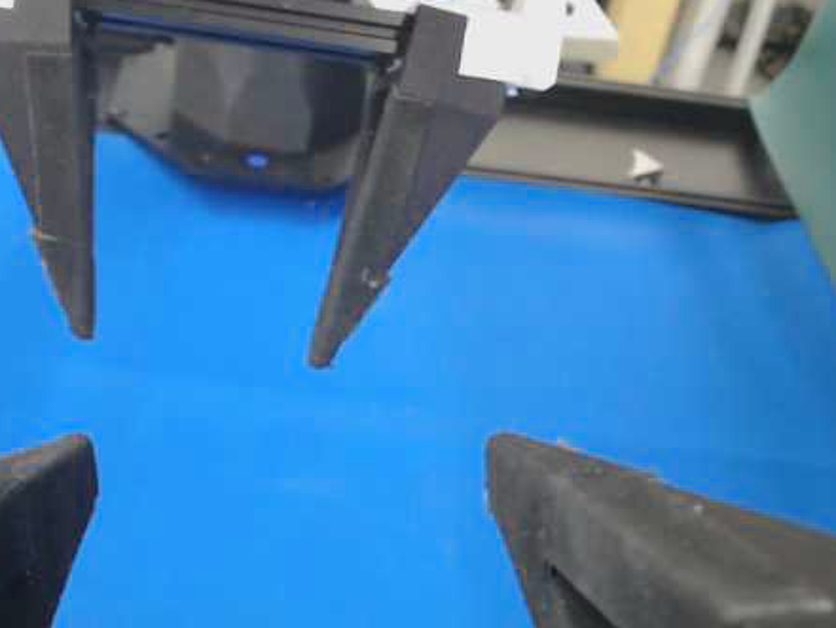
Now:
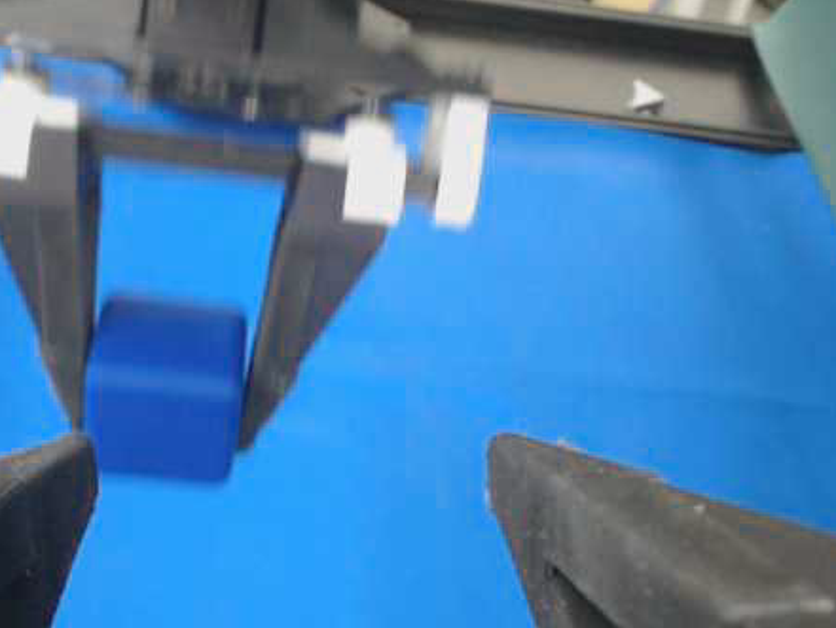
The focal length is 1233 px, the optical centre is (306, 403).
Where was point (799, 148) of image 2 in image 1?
[796, 217]
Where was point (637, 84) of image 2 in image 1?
[637, 154]
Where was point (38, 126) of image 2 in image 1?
moved
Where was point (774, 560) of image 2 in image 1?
on the gripper
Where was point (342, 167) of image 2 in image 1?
moved
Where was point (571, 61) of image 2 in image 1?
[573, 132]
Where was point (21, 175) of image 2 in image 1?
moved
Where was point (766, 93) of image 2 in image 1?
[763, 163]
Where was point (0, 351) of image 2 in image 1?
[18, 410]
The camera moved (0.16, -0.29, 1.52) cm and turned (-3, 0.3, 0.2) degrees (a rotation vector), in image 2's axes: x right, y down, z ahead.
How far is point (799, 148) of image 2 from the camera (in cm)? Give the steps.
In image 1: (796, 217)
Lens distortion: small
With the camera's turn undone = (796, 217) rotated by (3, -0.3, -0.2) degrees = (792, 149)
Shift in x = 792 − 799 = -7 px, too small to triangulate
Depth by eye ≈ 79.3 cm
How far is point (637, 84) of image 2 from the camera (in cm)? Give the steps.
In image 1: (637, 154)
Lens distortion: small
With the camera's turn undone = (637, 154) rotated by (3, -0.3, -0.2) degrees = (633, 85)
Shift in x = 633 − 637 = -4 px, too small to triangulate
Depth by eye ≈ 82.7 cm
